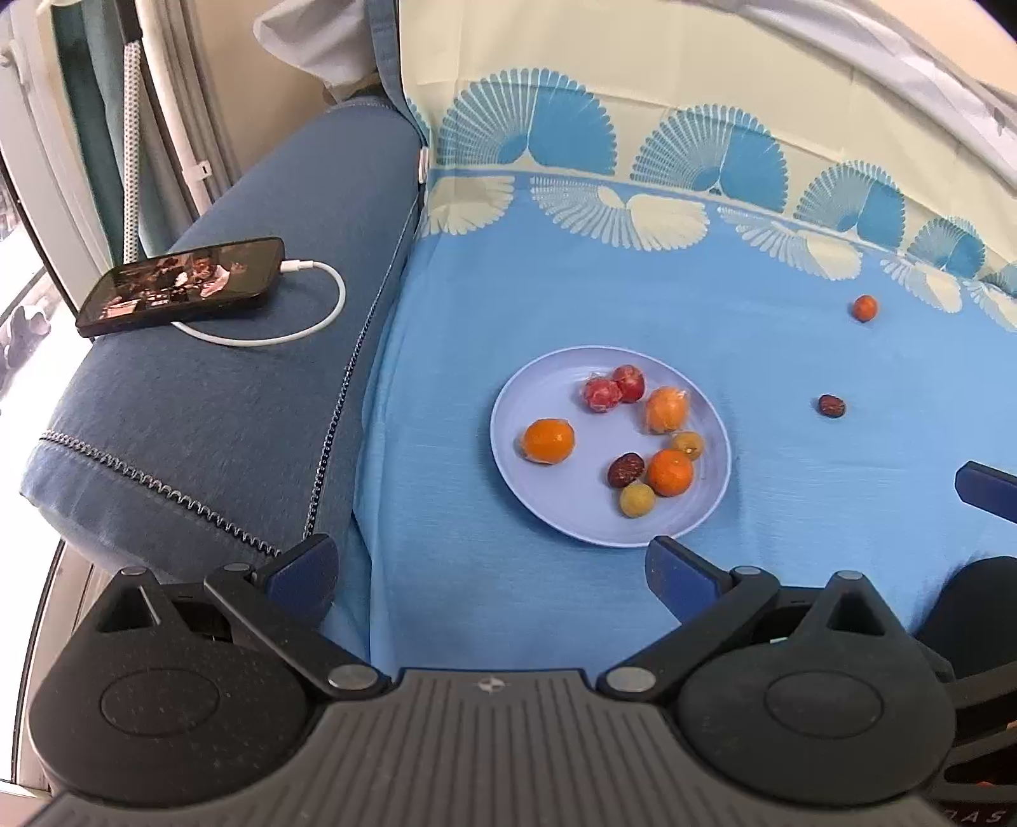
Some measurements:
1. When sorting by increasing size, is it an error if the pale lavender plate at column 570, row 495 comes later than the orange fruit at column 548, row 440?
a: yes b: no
b: no
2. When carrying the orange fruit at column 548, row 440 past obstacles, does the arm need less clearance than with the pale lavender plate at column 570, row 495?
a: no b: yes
b: yes
